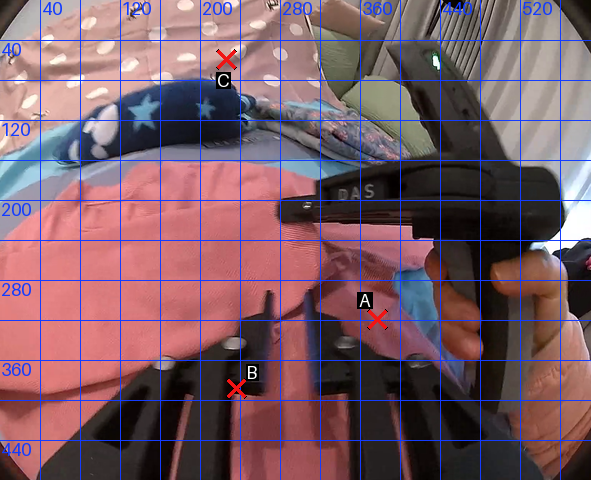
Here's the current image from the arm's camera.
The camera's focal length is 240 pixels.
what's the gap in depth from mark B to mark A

9.5 cm

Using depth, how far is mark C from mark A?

86.8 cm

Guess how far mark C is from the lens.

61.2 cm

